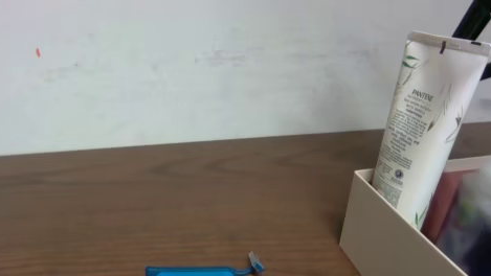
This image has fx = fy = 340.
Q: The tube @ (445, 61) would fall on which page of a book spread, left or right, if the image is printed mirrored?
A: left
Q: Is a leftward sweep from the image centre the one that risks meeting the tube @ (445, 61)?
A: no
